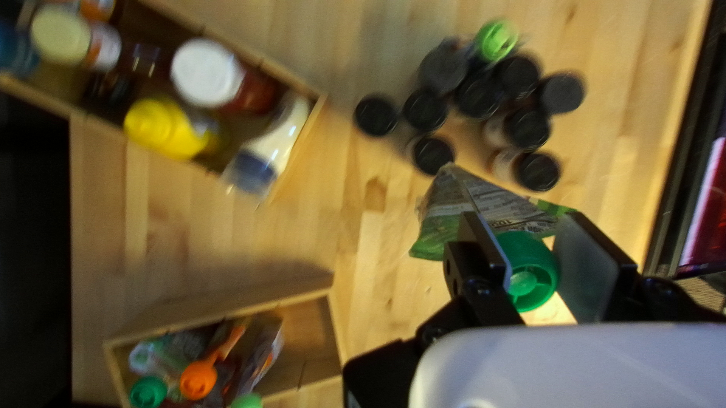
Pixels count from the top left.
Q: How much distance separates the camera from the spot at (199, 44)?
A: The spot at (199, 44) sits about 33.5 centimetres away.
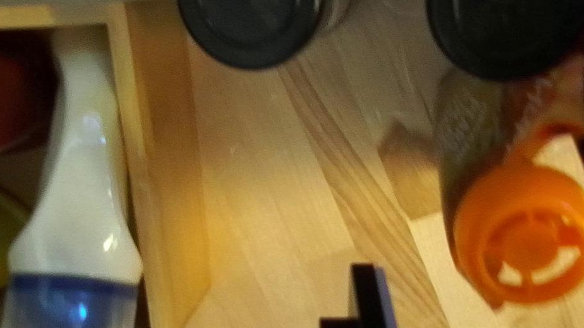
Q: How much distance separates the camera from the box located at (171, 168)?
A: The box located at (171, 168) sits about 29.2 centimetres away.
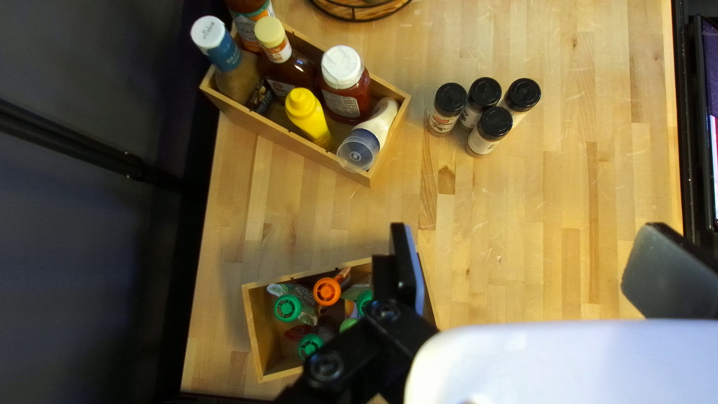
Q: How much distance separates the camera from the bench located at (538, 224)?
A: The bench located at (538, 224) sits about 62.5 centimetres away.
